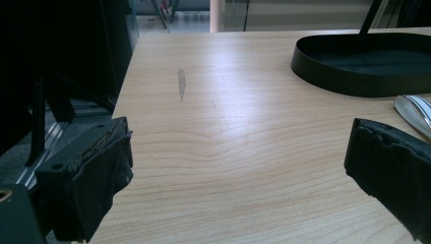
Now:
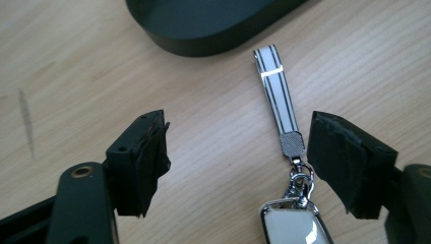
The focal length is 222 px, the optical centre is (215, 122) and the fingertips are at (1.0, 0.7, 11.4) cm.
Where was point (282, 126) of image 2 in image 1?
out of view
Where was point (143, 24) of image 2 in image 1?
[304, 60]
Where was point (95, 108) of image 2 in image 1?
[248, 92]
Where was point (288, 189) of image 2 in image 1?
out of view
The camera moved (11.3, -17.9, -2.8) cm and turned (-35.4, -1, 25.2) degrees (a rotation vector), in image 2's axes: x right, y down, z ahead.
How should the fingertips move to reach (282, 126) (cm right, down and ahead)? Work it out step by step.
Same point in image 1: out of view, so can't triangulate
Depth: about 16.3 cm
Right of the camera = (x - centre x) * depth / focal length = (282 - 215) * 16.3 / 222 = 4.9 cm
Down from the camera = (y - centre y) * depth / focal length = (126 - 122) * 16.3 / 222 = 0.3 cm
From the fingertips = (right, down, depth) - fingertips = (4.9, 0.3, 16.3) - (1.0, 0.7, 11.4) = (3.9, -0.4, 4.9) cm
Between the fingers? no
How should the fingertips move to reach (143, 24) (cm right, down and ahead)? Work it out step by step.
Same point in image 1: (304, 60)
Lens distortion: small
With the camera's turn undone = (304, 60) rotated by (35.4, 1, -25.2) degrees = (265, -218)
Parallax in y = -218 - 24 = -242 px
Pixels from centre = -218 - 122 = -340 px
Depth = (focal length * move down - pixels from centre * move ahead) / parallax = (222 * (-17.9) - (-340) * (-2.8)) / (-242) = (-3973.8 - 952) / (-242) = -4925.8 / (-242) = 20.4 cm
Right of the camera = (x - centre x) * depth / focal length = (143 - 215) * 20.4 / 222 = -6.6 cm
Down from the camera = (y - centre y) * depth / focal length = (24 - 122) * 20.4 / 222 = -9.0 cm
From the fingertips = (right, down, depth) - fingertips = (-6.6, -9.0, 20.4) - (1.0, 0.7, 11.4) = (-7.6, -9.7, 9.0) cm
Between the fingers? no
